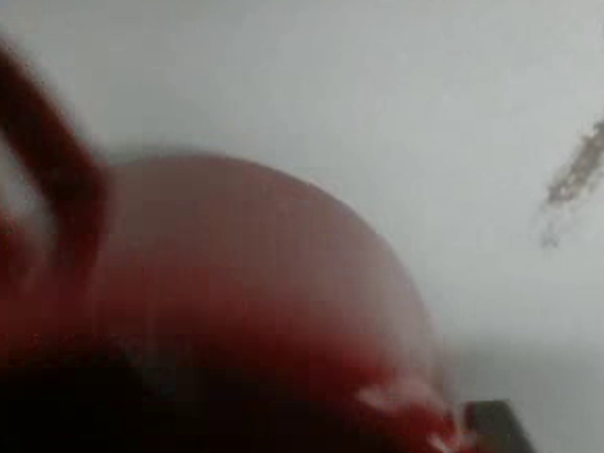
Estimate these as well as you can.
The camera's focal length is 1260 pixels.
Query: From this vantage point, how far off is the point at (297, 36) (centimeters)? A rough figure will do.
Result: 24
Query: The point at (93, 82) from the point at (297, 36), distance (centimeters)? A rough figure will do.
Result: 4
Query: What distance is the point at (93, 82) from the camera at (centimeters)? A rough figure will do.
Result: 24
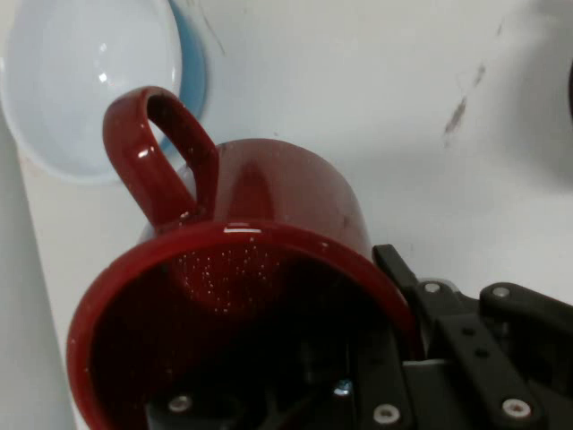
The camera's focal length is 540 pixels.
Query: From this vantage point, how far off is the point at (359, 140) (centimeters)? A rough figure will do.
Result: 35
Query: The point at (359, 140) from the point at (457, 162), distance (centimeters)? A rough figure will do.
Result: 6
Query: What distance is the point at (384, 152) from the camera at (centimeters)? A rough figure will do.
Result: 34
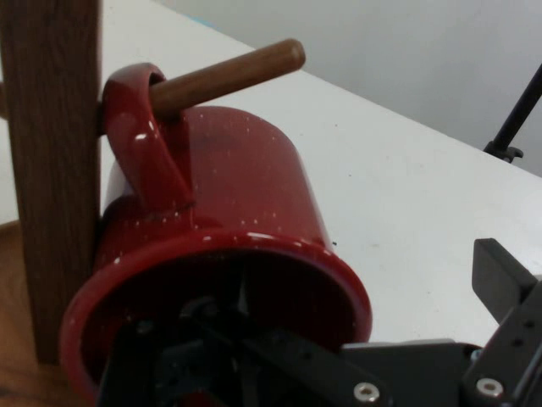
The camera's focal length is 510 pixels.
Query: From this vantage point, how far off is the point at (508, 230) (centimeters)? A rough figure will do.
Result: 40
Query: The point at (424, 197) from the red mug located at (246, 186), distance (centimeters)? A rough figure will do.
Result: 28
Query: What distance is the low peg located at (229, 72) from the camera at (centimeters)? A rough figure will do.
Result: 15
